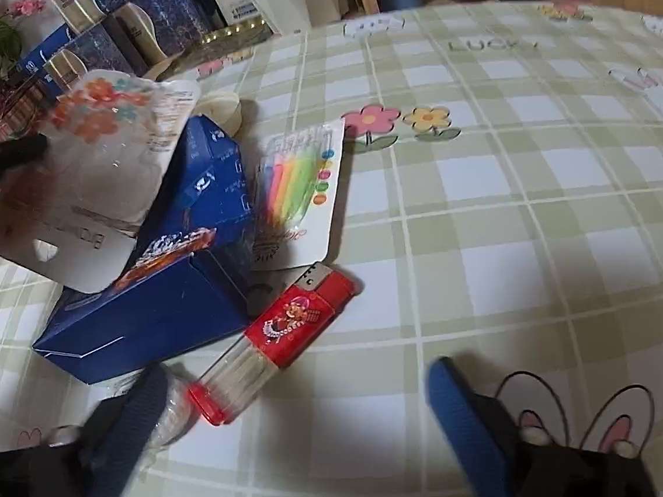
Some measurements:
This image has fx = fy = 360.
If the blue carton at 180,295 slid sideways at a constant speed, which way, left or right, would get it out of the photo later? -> right
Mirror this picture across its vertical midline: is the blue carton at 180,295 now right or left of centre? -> right
